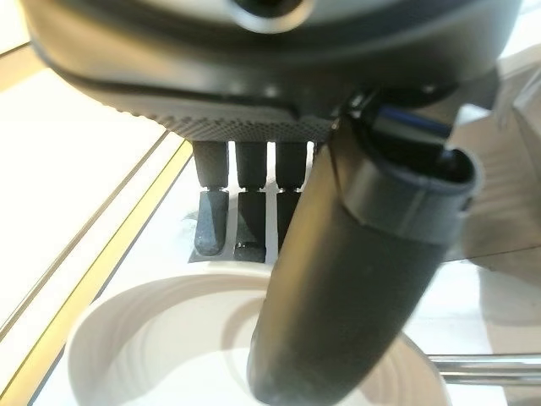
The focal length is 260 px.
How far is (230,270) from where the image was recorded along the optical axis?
0.346ft

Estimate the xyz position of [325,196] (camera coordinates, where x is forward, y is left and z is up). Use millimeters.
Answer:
(60, -10, 4)

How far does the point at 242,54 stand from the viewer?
0.045 metres

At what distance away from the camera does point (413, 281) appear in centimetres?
6.2

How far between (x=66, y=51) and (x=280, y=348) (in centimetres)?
8.9

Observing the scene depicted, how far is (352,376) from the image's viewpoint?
8.2cm

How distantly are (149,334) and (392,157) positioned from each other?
155 mm

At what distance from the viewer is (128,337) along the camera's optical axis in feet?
0.464

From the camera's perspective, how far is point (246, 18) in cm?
4.0

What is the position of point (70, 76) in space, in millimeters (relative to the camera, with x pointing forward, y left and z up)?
(52, 43, 28)

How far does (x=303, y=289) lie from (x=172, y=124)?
6.0 cm

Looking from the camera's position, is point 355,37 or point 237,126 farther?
point 237,126

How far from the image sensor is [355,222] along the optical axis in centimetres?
5.6

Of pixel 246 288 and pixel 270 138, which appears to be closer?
pixel 270 138

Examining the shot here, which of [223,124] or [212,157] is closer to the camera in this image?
[223,124]

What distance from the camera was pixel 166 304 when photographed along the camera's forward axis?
0.427 feet

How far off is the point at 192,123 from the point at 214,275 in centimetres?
6.2

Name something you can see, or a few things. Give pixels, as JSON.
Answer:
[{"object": "pale plate", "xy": [151, 338]}]
